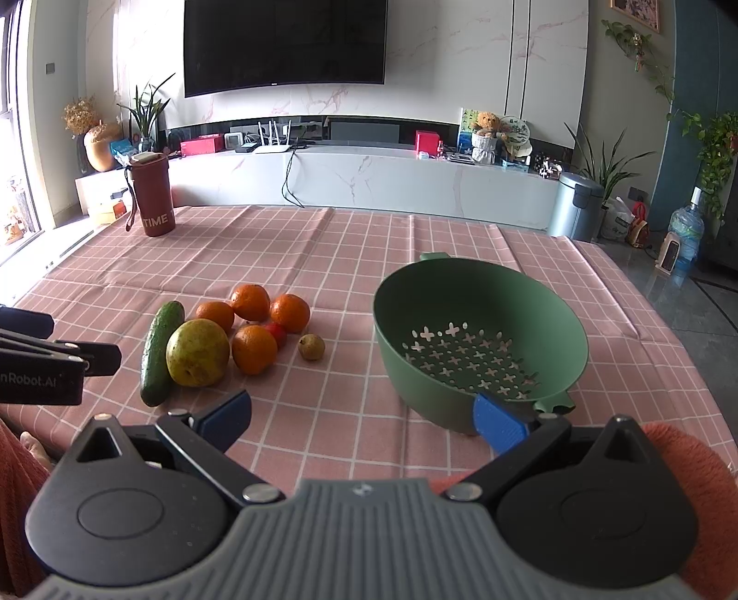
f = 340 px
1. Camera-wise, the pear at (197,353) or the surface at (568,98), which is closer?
pear at (197,353)
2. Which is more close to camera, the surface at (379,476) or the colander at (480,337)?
surface at (379,476)
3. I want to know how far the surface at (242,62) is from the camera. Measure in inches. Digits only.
59.3
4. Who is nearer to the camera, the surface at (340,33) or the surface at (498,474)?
surface at (498,474)
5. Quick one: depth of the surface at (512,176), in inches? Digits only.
65.3
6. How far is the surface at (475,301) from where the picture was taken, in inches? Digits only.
14.8
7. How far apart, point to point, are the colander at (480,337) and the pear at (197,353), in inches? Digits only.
11.7
